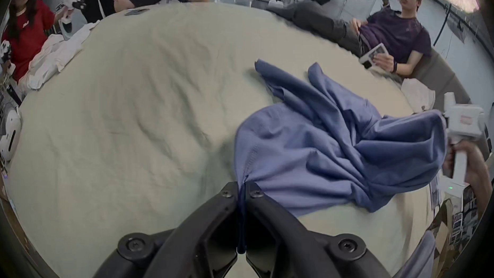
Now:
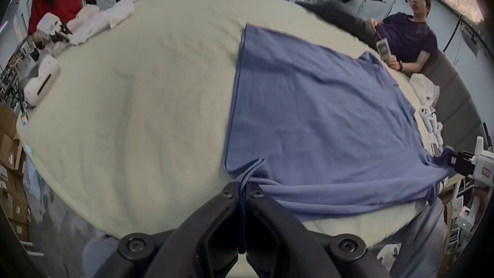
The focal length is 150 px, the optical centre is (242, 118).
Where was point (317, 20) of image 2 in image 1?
[287, 28]
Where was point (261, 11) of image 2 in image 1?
[211, 28]
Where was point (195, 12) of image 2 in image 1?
[133, 43]
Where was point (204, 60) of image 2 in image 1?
[111, 129]
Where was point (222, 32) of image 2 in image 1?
[145, 74]
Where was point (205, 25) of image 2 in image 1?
[132, 66]
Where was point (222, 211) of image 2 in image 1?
on the gripper
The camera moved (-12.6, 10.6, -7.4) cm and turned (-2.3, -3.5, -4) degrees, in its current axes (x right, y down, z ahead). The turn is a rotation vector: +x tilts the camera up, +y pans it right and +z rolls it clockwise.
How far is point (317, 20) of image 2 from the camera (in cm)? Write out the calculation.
Match in image 1: (287, 28)
Lens distortion: too large to triangulate
Estimated depth ≈ 57.2 cm
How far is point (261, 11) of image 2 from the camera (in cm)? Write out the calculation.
Match in image 1: (211, 28)
Lens distortion: too large to triangulate
Estimated depth ≈ 48.8 cm
